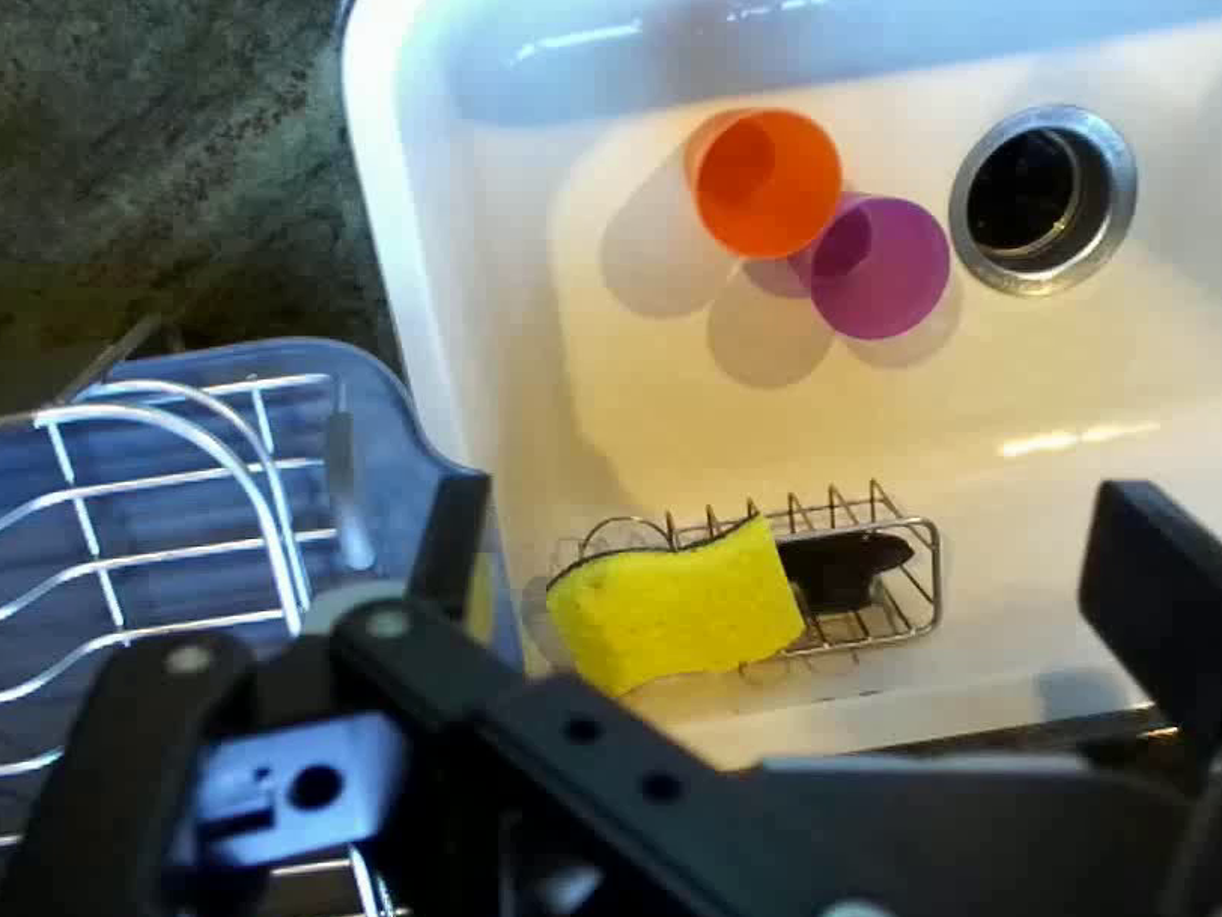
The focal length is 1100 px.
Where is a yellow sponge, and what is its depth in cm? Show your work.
Pixel: (661, 612)
Opposite edges: (561, 637), (786, 583)
Apparent size = √((786 − 561)² + (637 − 583)²) = 231 px
True size ≈ 11.5 cm
Distance = focal length × true size ÷ apparent size = 1100 × 11.5 ÷ 231 = 54.8 cm
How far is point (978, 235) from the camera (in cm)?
68.4
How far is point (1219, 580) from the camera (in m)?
0.127
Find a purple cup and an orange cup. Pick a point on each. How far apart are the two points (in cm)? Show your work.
Purple cup: pixel (875, 265), depth ≈ 61.4 cm
Orange cup: pixel (760, 152), depth ≈ 59.0 cm
Offset in the image plane ≈ 8.9 cm
Depth offset = 61.4 − 59.0 = 2.4 cm
Distance = √(offset in the image plane² + depth offset²) = √(8.9² + 2.4²) = 9.2 cm
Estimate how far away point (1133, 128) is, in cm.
64.9
